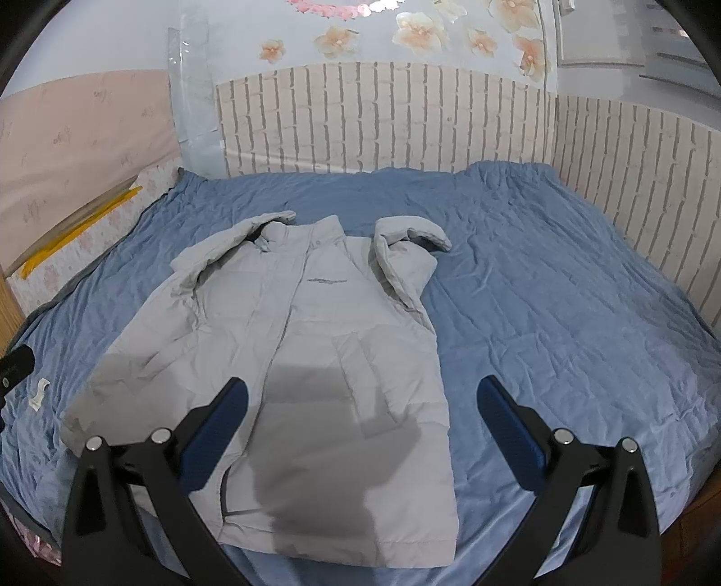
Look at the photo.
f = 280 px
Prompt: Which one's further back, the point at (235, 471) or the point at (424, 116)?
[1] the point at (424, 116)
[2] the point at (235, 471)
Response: 1

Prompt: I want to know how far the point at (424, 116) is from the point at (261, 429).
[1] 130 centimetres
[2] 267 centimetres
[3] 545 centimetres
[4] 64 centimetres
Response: 1

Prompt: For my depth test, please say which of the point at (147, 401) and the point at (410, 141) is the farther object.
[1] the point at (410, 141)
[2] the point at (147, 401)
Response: 1

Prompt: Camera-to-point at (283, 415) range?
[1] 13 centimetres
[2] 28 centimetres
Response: 2

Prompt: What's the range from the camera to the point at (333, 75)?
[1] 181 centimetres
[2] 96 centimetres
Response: 2

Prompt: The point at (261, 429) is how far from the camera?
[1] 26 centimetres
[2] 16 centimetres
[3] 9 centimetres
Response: 1

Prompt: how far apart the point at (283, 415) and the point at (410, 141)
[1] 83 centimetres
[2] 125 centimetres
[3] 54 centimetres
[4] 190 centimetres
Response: 2

